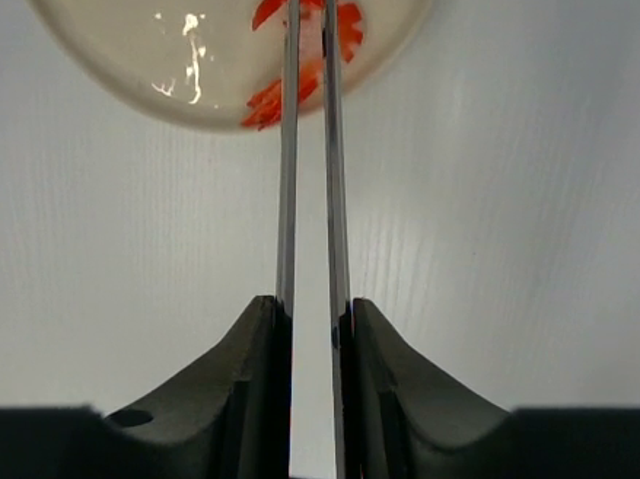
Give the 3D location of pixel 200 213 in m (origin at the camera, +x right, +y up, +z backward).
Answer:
(-0.064, 0.014, -0.308)

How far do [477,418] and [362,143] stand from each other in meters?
0.224

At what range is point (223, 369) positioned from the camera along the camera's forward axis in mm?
96

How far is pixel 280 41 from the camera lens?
26.6 centimetres

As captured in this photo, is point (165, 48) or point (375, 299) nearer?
point (165, 48)

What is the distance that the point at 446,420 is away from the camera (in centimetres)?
7.2

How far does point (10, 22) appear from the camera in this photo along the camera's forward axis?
285mm

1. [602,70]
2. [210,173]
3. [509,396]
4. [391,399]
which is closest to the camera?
[391,399]

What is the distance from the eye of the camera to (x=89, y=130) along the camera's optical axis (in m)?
0.299

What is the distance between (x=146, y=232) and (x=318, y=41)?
0.140 meters

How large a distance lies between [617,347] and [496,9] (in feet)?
0.619

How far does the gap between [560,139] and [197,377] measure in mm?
238

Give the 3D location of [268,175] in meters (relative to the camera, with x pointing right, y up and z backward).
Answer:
(-0.026, 0.033, -0.296)

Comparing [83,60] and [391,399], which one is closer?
[391,399]

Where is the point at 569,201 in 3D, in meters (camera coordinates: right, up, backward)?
(0.124, 0.019, -0.284)

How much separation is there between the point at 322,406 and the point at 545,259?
15.3 centimetres

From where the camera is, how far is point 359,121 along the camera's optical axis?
0.923ft

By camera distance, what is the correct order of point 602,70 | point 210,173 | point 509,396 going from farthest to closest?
1. point 509,396
2. point 210,173
3. point 602,70

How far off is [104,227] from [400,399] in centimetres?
27.2

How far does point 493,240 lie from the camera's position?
29.5 centimetres

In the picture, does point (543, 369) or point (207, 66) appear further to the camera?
point (543, 369)

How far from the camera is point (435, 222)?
295 millimetres

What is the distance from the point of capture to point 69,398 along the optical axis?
1.185 ft
